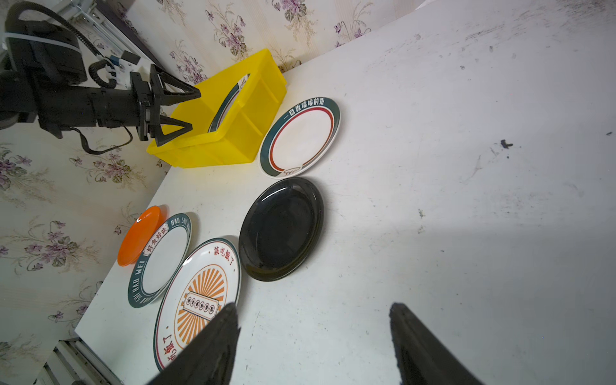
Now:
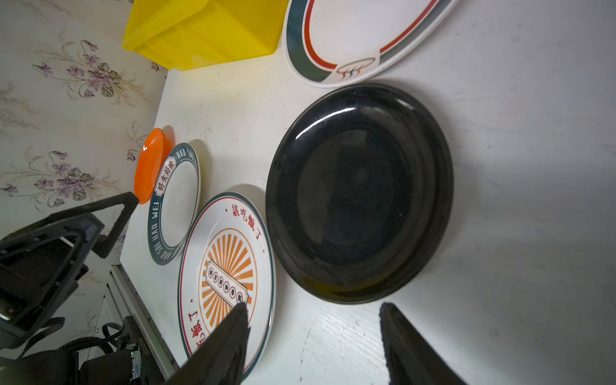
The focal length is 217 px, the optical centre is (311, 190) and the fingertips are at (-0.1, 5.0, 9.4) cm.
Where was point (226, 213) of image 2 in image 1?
[209, 254]
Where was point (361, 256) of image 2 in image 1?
[291, 256]
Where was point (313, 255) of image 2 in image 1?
[266, 262]
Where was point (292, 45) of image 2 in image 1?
[262, 159]
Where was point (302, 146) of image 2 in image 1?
[264, 206]
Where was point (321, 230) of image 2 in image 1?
[271, 250]
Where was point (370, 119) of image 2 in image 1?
[298, 192]
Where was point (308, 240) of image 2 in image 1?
[264, 255]
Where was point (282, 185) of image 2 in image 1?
[251, 228]
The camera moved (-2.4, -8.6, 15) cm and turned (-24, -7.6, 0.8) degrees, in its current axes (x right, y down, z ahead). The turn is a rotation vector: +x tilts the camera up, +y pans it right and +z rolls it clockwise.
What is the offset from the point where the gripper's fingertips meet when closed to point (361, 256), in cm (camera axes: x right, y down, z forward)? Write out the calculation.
Match in image 1: (291, 256)
Lens distortion: small
Corrected for the turn = (291, 256) rotated by (24, 7.6, -0.8) degrees = (321, 163)
Shift in y = 163 - 256 = -93 px
Pixels from centre = 163 - 190 = -27 px
Depth = (focal length * move down - pixels from centre * move ahead) / shift = (217 * (-8.6) - (-27) * 15) / (-93) = (-1866.2 - (-405)) / (-93) = -1461.2 / (-93) = 15.7 cm
Right of the camera ≈ 3.6 cm
Down from the camera ≈ 4.5 cm
From the fingertips = (right, down, depth) - fingertips = (3.6, 4.5, 15.7) - (-0.1, 5.0, 9.4) = (3.7, -0.5, 6.3) cm
Between the fingers? no
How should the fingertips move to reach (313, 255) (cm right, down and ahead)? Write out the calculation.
Match in image 1: (266, 262)
Lens distortion: small
Corrected for the turn = (266, 262) rotated by (24, 7.6, -0.8) degrees = (297, 168)
Shift in y = 168 - 255 = -87 px
Pixels from centre = 168 - 190 = -22 px
Depth = (focal length * move down - pixels from centre * move ahead) / shift = (217 * (-8.6) - (-22) * 15) / (-87) = (-1866.2 - (-330)) / (-87) = -1536.2 / (-87) = 17.7 cm
Right of the camera ≈ 0.1 cm
Down from the camera ≈ 5.0 cm
From the fingertips = (right, down, depth) - fingertips = (0.1, 5.0, 17.7) - (-0.1, 5.0, 9.4) = (0.2, 0.0, 8.3) cm
Between the fingers? no
